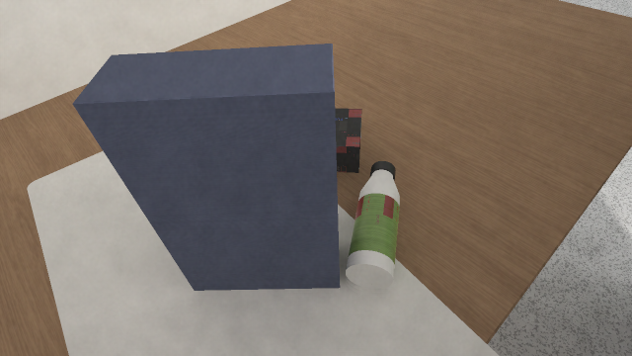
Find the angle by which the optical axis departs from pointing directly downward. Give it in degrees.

44°

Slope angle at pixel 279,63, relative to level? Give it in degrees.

0°

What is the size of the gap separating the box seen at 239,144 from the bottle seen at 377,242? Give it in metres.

0.006 meters

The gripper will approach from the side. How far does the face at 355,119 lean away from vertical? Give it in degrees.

90°

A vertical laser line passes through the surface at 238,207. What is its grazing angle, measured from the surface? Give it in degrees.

0°

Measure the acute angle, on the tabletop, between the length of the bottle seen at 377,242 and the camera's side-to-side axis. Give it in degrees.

77°

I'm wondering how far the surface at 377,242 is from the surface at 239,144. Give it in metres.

0.183 meters

